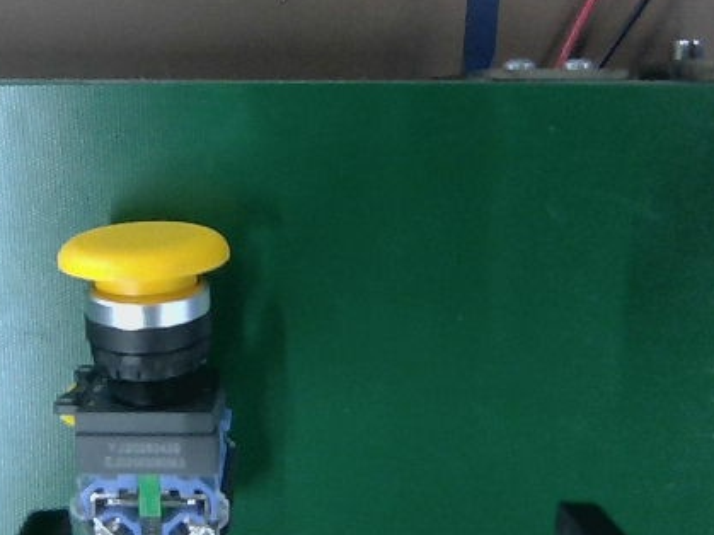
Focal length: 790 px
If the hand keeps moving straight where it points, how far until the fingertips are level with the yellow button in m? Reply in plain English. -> 0.013 m forward.
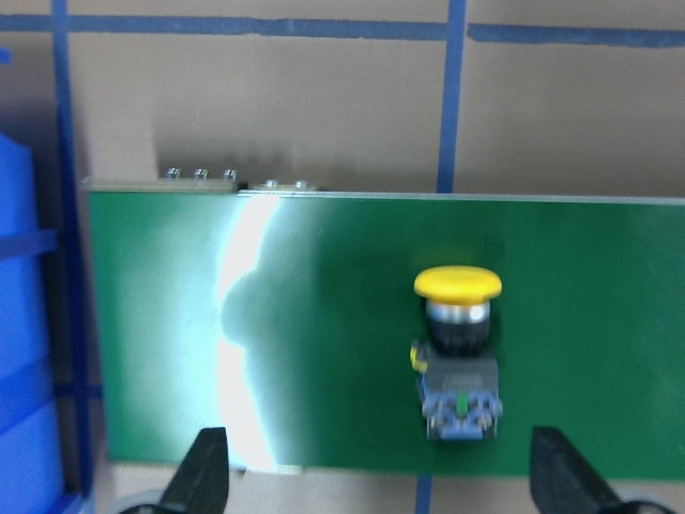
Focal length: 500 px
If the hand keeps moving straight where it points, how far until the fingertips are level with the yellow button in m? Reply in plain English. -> 0.084 m forward.
